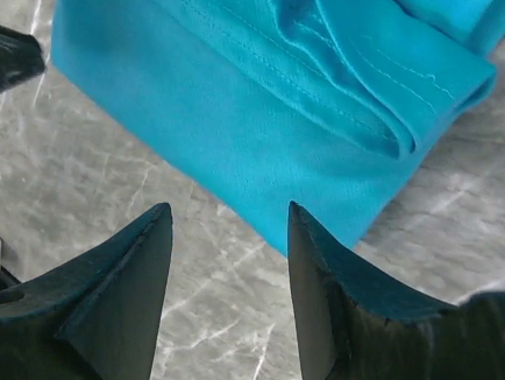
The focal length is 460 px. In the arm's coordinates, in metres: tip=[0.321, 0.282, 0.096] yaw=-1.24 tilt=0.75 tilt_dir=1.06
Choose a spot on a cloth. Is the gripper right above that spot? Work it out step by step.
Cloth: pixel (290, 34)
Where the gripper would land: (293, 169)
Error right in the image ≈ 0.004 m
Error up in the image ≈ 0.054 m
Image right, in the arm's axes = (cos(yaw), sin(yaw)) = (cos(-1.24), sin(-1.24)) = (0.325, -0.946)
Image up, in the arm's axes = (-sin(yaw), cos(yaw)) = (0.946, 0.325)
Move = error right × image right + error up × image up = 0.004 × (0.325, -0.946) + 0.054 × (0.946, 0.325) = (0.052, 0.014) m
Goal = tip + move = (0.321, 0.282) + (0.052, 0.014) = (0.373, 0.296) m
Length of the move = √(0.052² + 0.014²) = 0.054 m
Lined up (within 0.02 m)? 0.054 ≥ 0.02, so no
